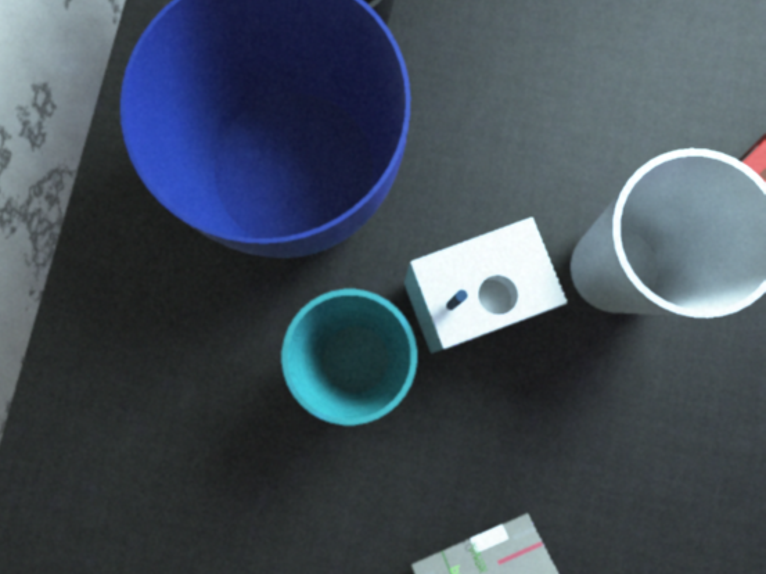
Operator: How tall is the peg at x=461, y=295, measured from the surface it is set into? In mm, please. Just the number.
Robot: 40
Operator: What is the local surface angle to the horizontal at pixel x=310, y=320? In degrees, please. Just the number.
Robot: 82
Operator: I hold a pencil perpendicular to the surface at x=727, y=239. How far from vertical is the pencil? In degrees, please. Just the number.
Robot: 83
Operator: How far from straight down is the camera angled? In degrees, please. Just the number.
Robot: 8
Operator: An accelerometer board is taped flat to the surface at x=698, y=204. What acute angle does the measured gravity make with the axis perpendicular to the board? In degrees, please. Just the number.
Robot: 83
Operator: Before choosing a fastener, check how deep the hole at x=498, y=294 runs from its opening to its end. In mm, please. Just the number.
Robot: 18
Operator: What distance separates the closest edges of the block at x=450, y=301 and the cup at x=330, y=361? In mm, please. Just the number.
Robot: 14
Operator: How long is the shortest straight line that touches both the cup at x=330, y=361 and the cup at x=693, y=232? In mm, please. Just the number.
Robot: 109
